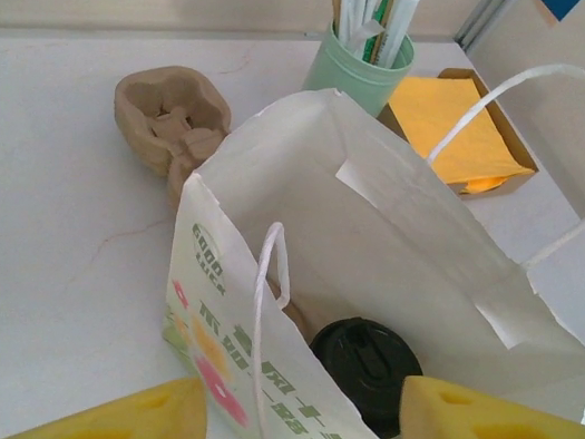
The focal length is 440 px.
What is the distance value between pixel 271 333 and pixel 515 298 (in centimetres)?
14.0

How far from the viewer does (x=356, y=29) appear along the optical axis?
1.578ft

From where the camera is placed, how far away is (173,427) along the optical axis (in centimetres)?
7.2

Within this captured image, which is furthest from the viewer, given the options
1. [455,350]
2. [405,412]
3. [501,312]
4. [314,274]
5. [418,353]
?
[314,274]

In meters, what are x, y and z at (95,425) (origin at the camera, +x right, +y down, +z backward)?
(-0.033, 0.034, -0.071)

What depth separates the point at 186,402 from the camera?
7.9 centimetres

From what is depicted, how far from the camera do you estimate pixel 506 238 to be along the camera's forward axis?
0.625m

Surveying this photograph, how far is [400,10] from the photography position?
49.5 centimetres

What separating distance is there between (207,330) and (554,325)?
19.1 cm

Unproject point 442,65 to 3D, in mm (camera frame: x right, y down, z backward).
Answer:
(276, -283, -809)

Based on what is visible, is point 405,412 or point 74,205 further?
point 74,205

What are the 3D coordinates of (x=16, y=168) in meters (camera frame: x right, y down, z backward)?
(-0.283, -0.052, -0.450)

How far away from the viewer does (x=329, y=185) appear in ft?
0.983

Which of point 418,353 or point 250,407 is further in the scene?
point 418,353

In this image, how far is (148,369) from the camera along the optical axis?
39.0cm

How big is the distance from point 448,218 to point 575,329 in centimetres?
46.7

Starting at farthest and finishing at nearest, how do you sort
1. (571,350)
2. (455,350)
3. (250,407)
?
(455,350), (250,407), (571,350)

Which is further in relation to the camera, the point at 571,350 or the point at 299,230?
the point at 299,230

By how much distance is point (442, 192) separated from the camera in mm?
241

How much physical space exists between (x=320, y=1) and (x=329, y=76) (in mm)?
287

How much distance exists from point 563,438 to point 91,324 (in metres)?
0.405

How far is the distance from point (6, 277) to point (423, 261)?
0.363 meters

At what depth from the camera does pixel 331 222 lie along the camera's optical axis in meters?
0.320
